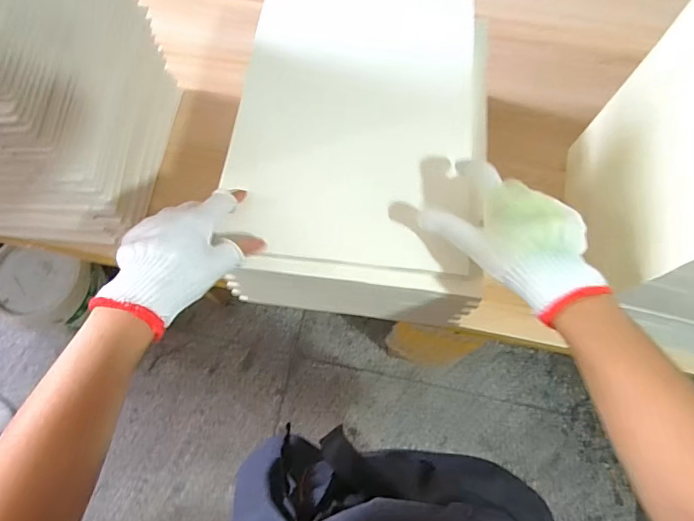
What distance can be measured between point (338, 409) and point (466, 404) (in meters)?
0.360

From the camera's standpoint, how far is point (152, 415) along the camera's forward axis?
1.271 m

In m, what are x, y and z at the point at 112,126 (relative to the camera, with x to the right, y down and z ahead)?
(-0.259, -0.148, 0.505)

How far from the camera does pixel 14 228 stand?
617 millimetres

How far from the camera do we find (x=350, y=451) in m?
0.466

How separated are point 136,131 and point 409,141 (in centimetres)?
33.6

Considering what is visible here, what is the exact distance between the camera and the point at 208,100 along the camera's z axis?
2.276ft

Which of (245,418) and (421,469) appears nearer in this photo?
(421,469)

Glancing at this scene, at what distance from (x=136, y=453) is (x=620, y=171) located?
4.204ft

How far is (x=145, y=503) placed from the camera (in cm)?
120.4

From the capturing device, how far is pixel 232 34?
0.714 meters

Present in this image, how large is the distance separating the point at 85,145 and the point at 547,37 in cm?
78.3

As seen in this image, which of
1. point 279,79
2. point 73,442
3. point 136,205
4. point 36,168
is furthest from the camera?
point 136,205

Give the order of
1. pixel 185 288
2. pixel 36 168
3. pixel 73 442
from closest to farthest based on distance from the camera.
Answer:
pixel 73 442, pixel 185 288, pixel 36 168

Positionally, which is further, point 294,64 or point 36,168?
point 294,64

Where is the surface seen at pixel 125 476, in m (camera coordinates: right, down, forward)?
(-0.580, 0.565, 1.221)

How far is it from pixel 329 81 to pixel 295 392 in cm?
98.2

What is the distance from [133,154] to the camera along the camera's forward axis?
1.856ft

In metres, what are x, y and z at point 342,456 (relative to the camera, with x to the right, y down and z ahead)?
(-0.004, 0.195, 0.466)

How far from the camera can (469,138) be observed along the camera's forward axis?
51.1cm

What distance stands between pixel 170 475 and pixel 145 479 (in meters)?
0.063

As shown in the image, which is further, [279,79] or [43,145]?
[279,79]

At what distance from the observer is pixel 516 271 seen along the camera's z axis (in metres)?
0.374
